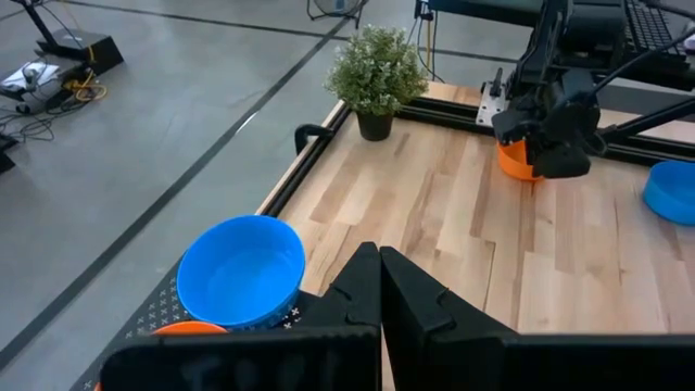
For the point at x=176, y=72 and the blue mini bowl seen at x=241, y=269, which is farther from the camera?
the point at x=176, y=72
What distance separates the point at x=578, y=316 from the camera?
1.5 ft
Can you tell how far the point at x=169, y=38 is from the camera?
10.8 ft
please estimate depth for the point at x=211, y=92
8.5 ft
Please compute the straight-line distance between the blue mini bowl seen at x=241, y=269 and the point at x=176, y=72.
9.9 ft
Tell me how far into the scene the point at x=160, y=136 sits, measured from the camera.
7.4 ft
